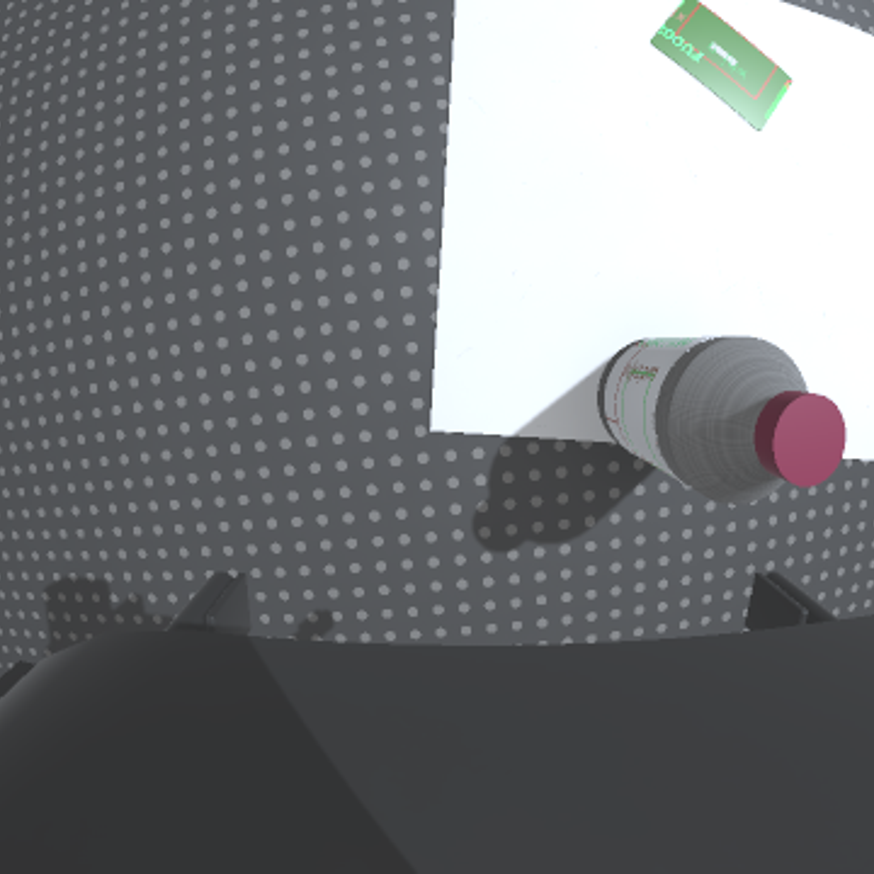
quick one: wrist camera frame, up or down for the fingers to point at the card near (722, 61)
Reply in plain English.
That's a move up.

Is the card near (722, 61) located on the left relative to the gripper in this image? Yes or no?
No.

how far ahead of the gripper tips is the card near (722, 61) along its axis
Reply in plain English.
Roughly 22.7 centimeters.

